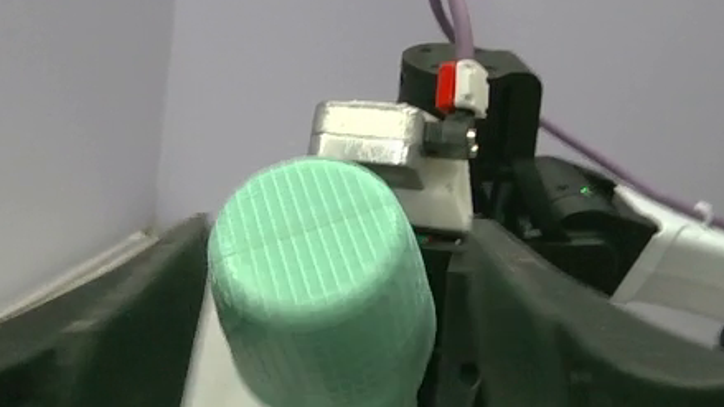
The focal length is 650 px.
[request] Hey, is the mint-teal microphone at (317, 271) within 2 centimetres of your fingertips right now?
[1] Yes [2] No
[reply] 2
